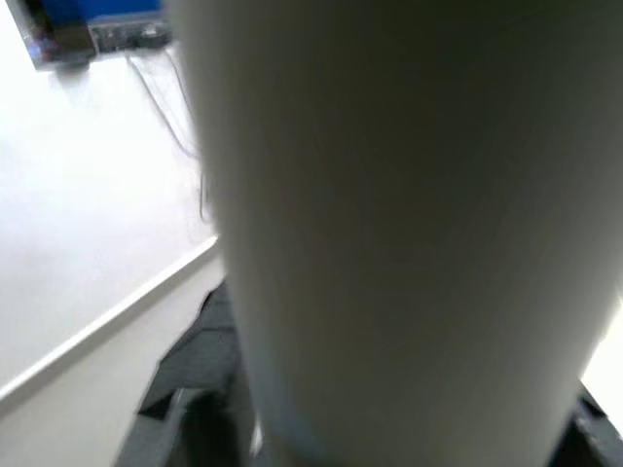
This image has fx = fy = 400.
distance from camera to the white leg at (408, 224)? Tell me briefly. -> Close to 2.1 inches.
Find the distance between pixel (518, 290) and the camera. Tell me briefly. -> Approximately 2.1 inches.
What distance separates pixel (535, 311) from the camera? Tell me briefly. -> About 2.1 inches.
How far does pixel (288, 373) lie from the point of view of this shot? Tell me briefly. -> Maybe 2.7 inches.
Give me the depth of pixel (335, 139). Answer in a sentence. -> It's roughly 2.0 inches from the lens.
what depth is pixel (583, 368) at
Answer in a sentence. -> It's roughly 2.5 inches from the lens.
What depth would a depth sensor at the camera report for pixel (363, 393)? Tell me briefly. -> 2.6 inches or so.
